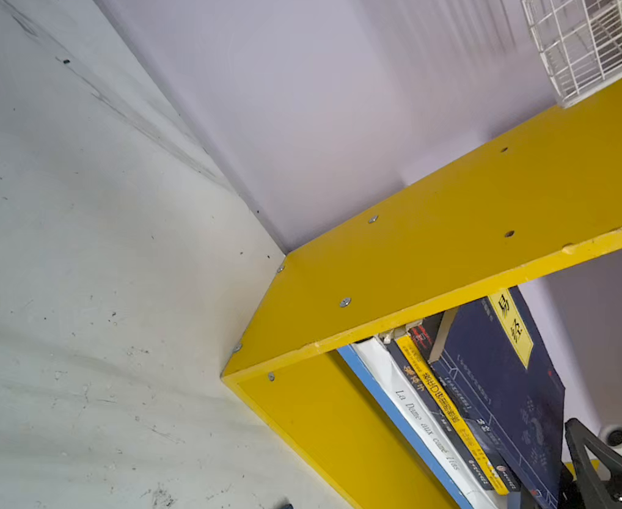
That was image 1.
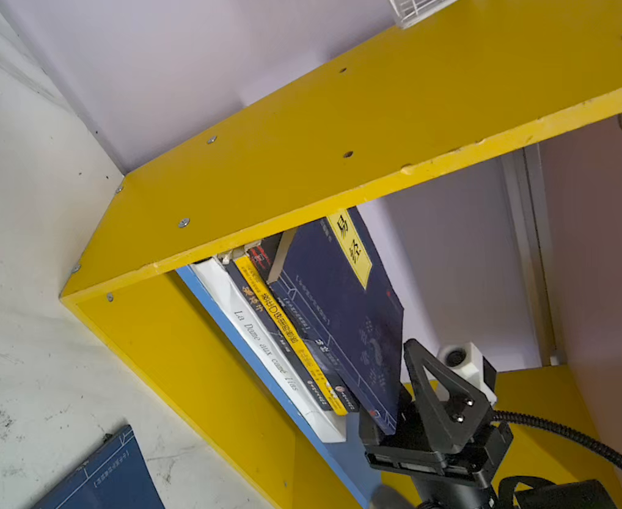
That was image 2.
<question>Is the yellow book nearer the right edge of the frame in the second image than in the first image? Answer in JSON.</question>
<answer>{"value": "no"}</answer>
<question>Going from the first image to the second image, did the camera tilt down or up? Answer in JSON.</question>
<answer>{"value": "down"}</answer>
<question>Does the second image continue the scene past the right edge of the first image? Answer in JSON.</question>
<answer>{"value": "yes"}</answer>
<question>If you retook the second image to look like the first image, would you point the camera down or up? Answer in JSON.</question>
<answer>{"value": "up"}</answer>
